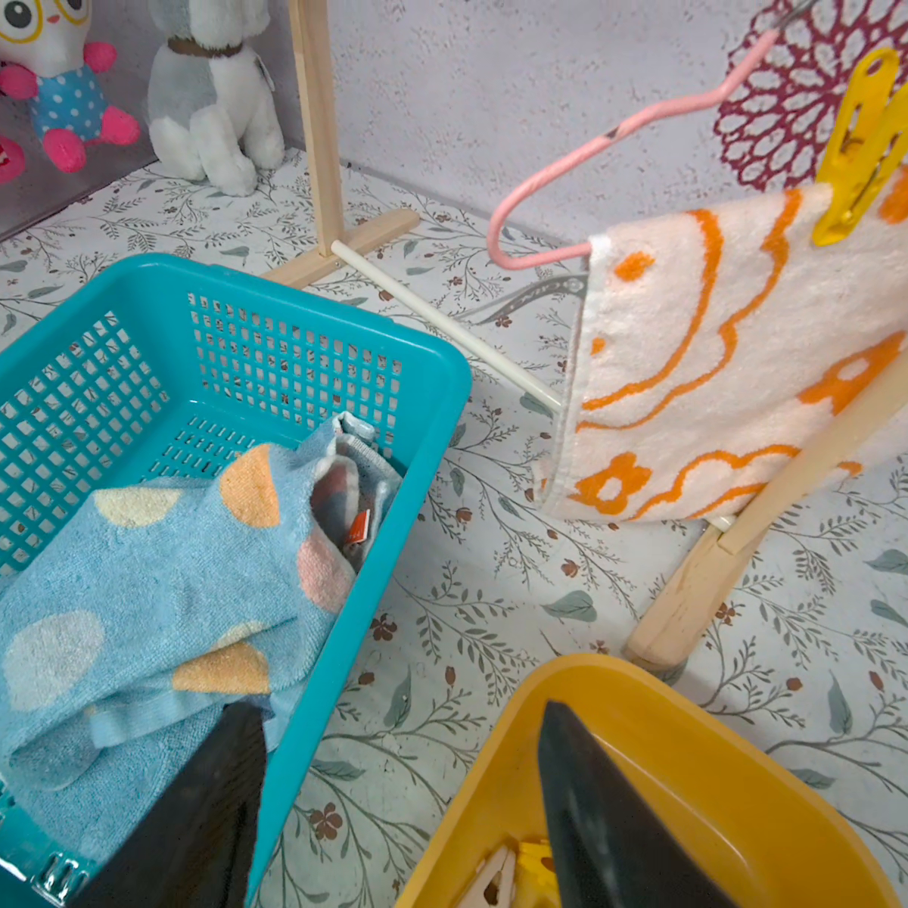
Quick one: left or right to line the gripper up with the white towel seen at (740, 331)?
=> right
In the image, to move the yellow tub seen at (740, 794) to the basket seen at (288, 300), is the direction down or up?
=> up
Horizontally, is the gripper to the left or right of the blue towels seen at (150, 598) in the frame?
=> right
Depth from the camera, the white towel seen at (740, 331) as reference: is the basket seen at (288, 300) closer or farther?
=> farther
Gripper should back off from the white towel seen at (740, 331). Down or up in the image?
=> down
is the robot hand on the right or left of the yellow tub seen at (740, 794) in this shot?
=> left
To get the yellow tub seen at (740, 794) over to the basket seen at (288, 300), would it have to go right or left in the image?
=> left
